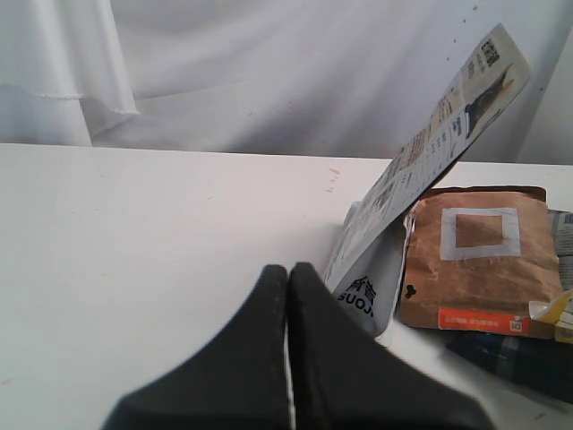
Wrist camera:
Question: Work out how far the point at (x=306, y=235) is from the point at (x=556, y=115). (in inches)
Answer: 21.9 in.

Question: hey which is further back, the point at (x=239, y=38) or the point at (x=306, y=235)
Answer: The point at (x=239, y=38).

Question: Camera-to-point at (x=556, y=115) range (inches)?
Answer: 30.4 in.

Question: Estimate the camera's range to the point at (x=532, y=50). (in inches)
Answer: 29.6 in.

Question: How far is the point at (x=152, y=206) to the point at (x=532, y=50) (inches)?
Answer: 26.4 in.

